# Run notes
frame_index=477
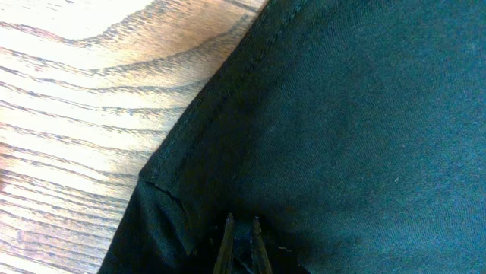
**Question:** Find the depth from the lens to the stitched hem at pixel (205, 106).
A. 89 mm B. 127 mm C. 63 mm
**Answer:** A. 89 mm

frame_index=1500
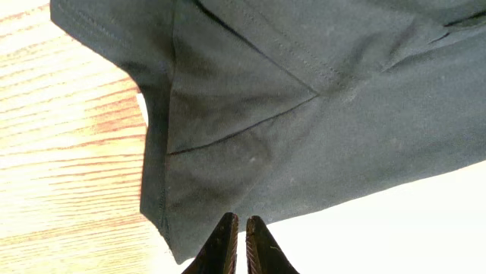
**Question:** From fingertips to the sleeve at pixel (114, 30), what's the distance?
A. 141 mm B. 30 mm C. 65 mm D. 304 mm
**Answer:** A. 141 mm

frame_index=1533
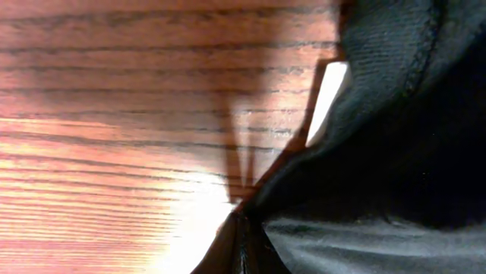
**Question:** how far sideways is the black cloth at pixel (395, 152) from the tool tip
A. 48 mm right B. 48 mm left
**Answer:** A. 48 mm right

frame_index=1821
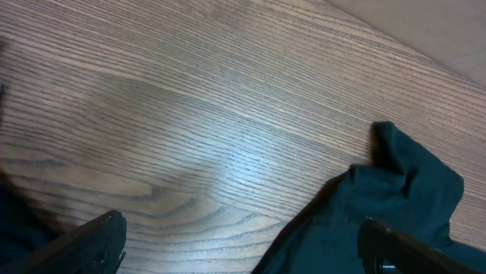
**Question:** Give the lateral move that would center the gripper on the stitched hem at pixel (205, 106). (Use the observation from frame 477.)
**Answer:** 13 mm left

